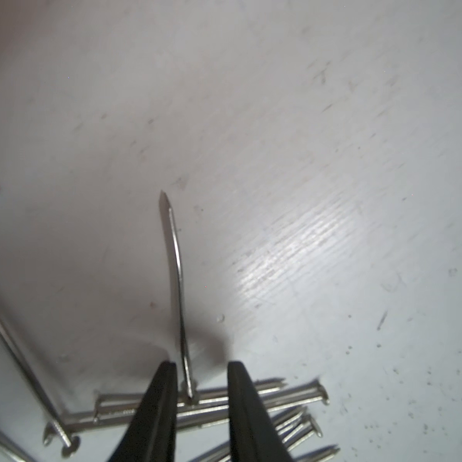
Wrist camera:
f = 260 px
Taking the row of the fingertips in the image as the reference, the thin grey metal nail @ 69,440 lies below it.
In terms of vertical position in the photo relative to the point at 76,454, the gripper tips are further up.
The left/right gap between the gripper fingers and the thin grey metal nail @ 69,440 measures 5 cm to the left.
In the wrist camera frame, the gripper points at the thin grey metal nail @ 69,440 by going down.
